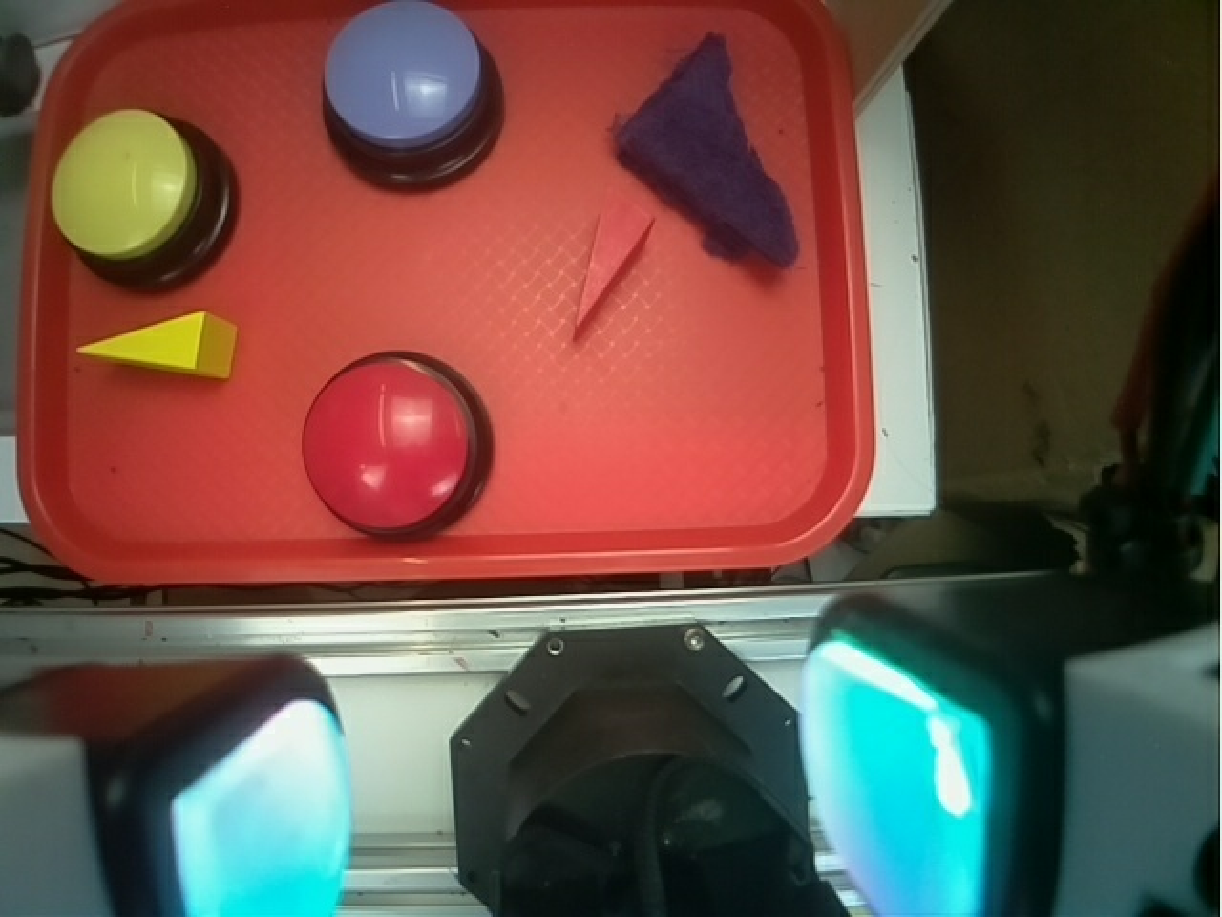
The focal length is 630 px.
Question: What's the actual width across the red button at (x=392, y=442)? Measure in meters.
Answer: Somewhere near 0.078 meters.

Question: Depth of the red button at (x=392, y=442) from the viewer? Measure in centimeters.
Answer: Its depth is about 26.2 centimeters.

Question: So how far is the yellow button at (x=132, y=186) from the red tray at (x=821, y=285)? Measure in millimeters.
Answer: About 319 millimeters apart.

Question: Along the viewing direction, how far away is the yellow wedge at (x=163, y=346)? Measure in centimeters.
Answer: Looks like 26.6 centimeters.

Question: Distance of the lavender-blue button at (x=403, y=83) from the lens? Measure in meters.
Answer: About 0.268 meters.

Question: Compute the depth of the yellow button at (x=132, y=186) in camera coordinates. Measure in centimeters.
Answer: About 26.2 centimeters.

